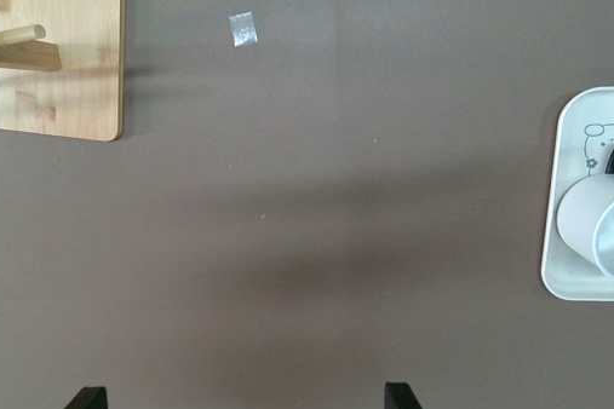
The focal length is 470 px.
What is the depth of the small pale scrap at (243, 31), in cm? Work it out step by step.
True size ≈ 2.9 cm
Endpoints: (240, 15), (246, 44)
Size in the image = √((246 − 240)² + (44 − 15)²) = 30 px
Depth = focal length × true size / size in the image = 470 × 2.9 / 30 = 45.4 cm
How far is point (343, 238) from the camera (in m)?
0.52
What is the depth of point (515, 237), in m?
0.49
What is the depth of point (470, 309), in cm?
51.9
